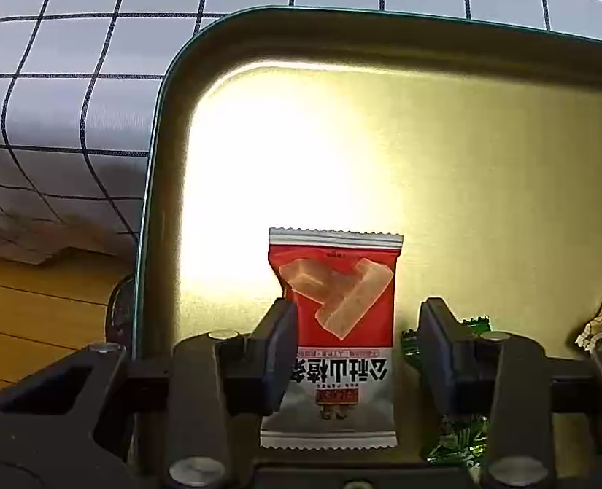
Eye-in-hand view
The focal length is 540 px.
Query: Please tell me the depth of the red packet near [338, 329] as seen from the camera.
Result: 0.188 metres.
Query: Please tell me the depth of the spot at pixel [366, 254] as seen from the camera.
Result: 0.194 metres.
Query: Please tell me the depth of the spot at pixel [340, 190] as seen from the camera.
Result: 0.204 metres.
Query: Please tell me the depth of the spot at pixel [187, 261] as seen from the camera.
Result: 0.197 metres.
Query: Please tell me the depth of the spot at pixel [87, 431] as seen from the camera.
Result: 0.070 metres.
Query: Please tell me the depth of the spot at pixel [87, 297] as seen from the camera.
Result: 0.506 metres.
